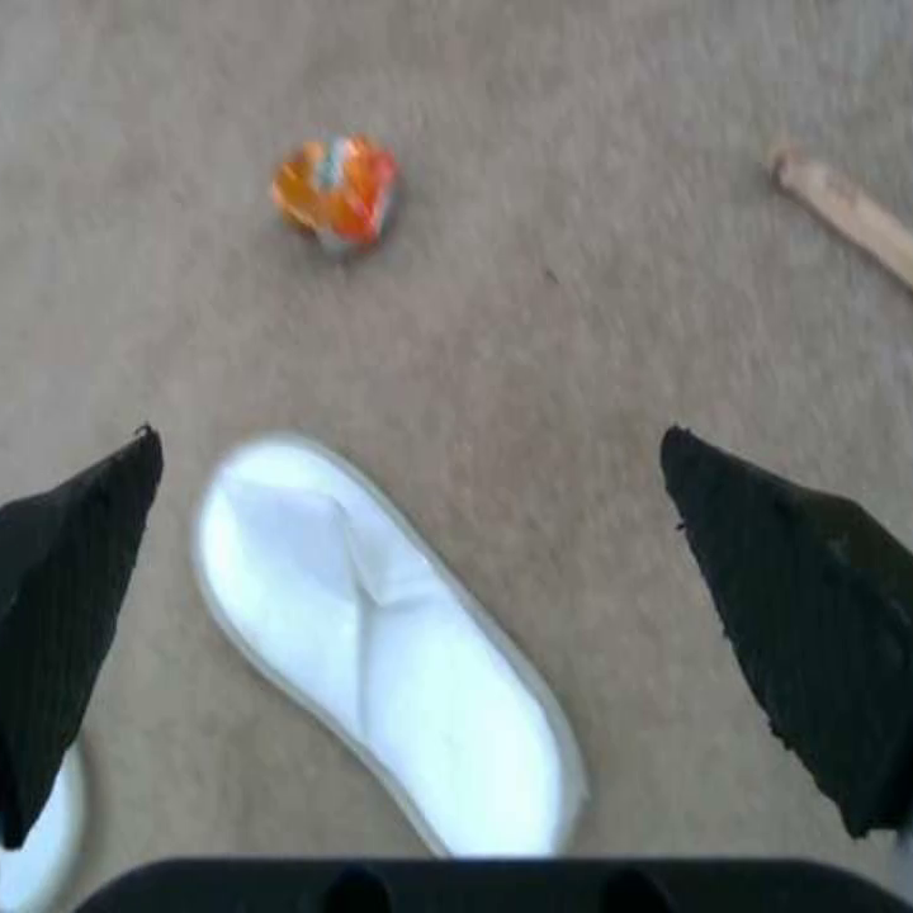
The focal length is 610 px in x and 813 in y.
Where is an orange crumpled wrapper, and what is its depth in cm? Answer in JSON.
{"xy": [337, 192], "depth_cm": 44.3}
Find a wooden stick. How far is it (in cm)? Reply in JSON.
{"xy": [873, 236], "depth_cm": 31.8}
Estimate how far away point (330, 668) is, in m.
0.325
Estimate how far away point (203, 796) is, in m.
0.348
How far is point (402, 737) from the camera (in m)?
0.302
